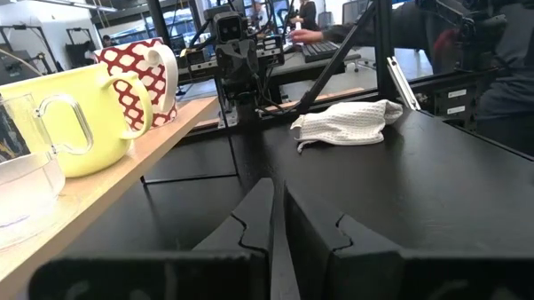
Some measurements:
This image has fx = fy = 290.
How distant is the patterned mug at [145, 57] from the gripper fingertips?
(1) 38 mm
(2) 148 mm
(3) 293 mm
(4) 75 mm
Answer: (3)
